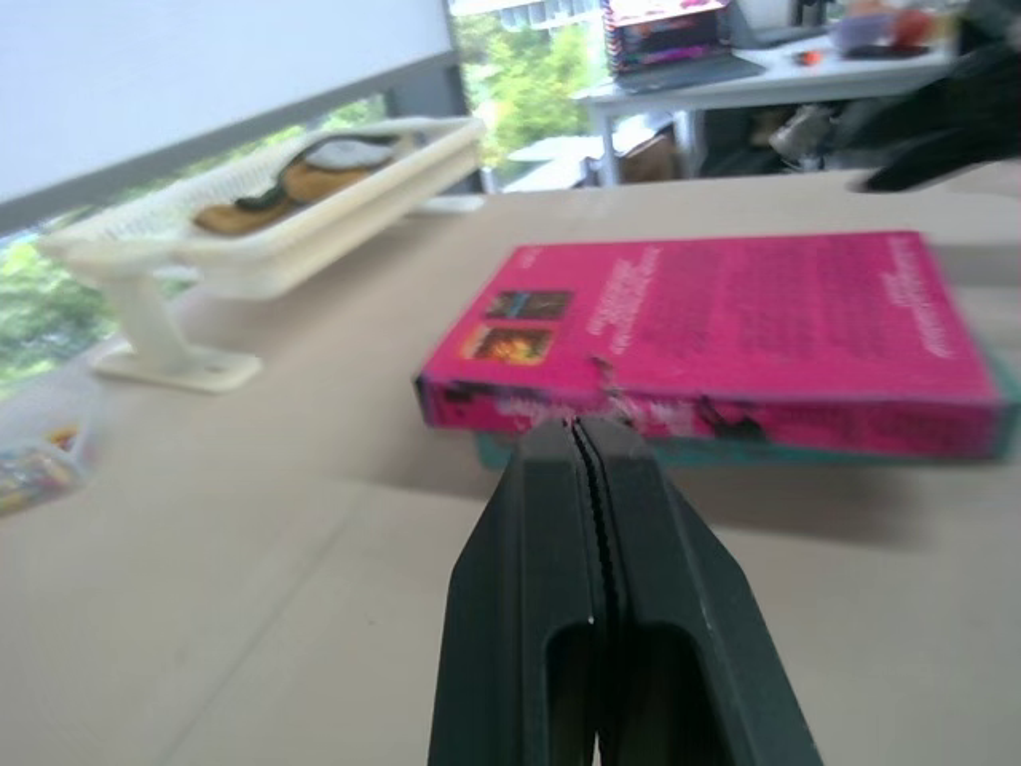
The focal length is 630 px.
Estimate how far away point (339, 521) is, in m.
0.312
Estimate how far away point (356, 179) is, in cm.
54.2
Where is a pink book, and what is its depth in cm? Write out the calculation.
Position in the image: (718, 318)
Edge pixels: (457, 320), (978, 348)
Size in the image = sqrt((978 - 457)^2 + (348 - 320)^2) = 522 px
Physical size ≈ 22.6 cm
Depth = focal length * physical size / size in the image = 630 * 22.6 / 522 = 27.3 cm
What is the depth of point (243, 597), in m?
0.282
